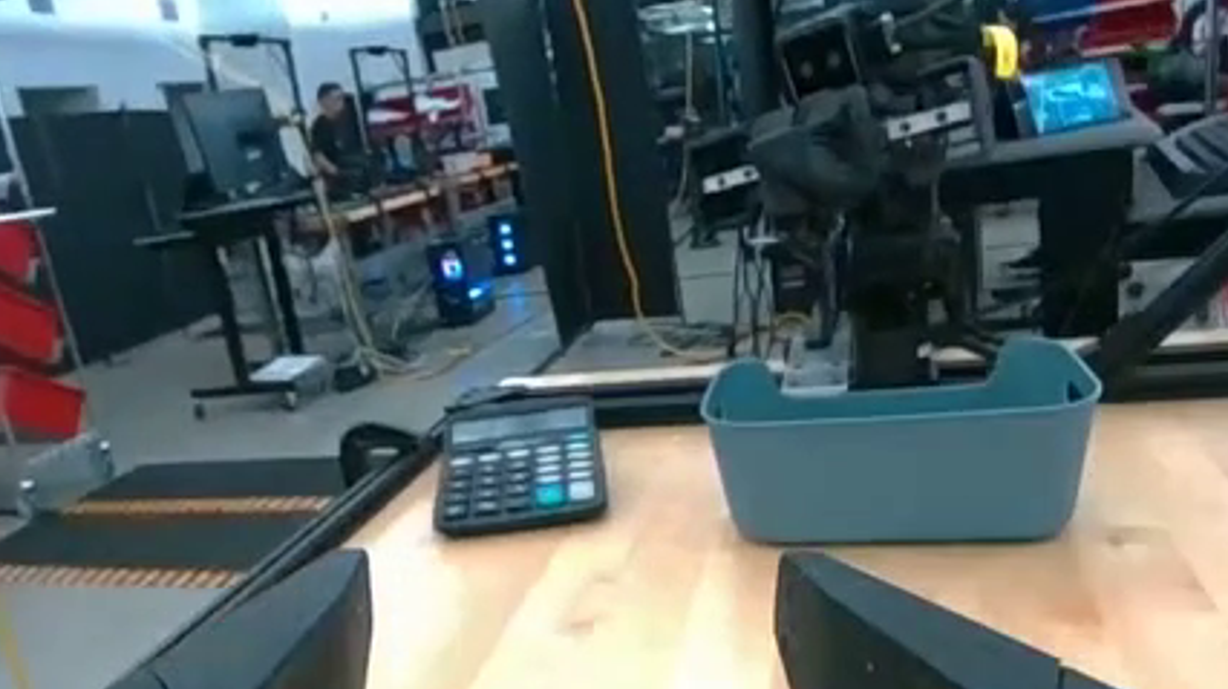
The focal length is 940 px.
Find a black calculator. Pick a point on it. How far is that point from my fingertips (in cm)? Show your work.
Where the fingertips would meet: at (595, 587), depth: about 11.0 cm
Black calculator: at (523, 456), depth: about 68.1 cm
Forward = object depth - fingertip depth = 68.1 - 11.0 = 57.1 cm
Right of the fingertips: about 0.0 cm
Down from the fingertips: about 0.5 cm
Distance = sqrt(forward^2 + right^2 + down^2) = sqrt(57.1^2 + 0.0^2 + 0.5^2) = 57.1 cm
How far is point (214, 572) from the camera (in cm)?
293.7
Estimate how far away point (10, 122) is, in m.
4.22
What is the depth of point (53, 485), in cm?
399.9
